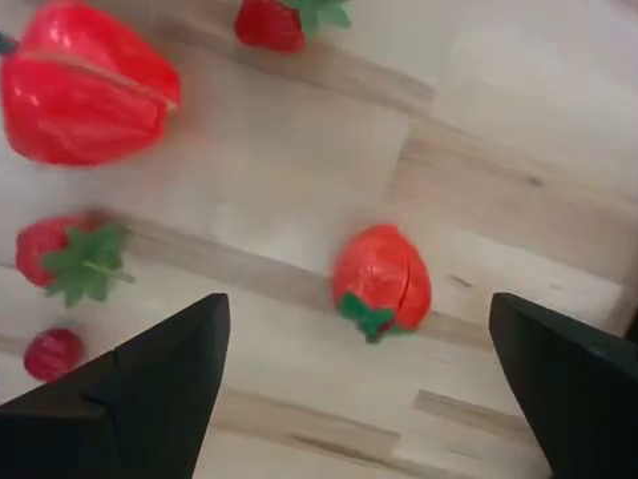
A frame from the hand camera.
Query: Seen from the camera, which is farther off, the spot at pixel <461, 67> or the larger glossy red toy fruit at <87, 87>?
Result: the spot at pixel <461, 67>
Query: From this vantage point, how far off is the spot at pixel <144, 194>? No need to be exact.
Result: 0.20 m
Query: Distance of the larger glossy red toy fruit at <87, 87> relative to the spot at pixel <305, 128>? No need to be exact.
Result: 0.09 m
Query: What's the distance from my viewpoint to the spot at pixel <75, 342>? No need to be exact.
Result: 0.21 m
